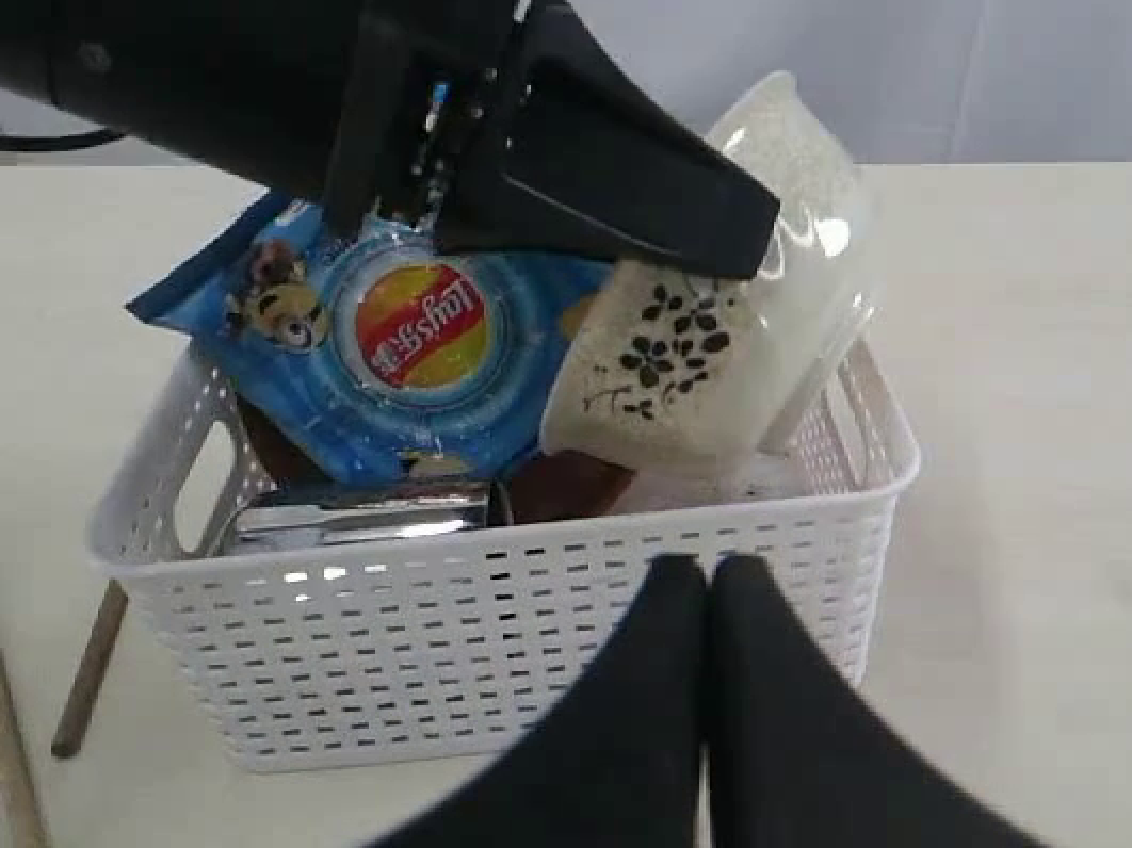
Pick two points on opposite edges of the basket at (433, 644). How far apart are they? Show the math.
True span ≈ 20.4 cm
Opposite edges: (97, 561), (883, 554)
Span in the image = √((883 − 97)² + (561 − 554)²) = 786 px
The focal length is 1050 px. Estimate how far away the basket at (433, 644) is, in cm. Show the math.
Distance from the camera = focal length × true span / span in the image = 1050 × 20.4 / 786 = 27.3 cm
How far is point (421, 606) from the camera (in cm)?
28.2
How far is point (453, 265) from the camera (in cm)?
31.9
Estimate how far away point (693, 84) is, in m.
0.998
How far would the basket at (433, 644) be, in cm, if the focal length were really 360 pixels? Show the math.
Distance from the camera = focal length × true span / span in the image = 360 × 20.4 / 786 = 9.3 cm
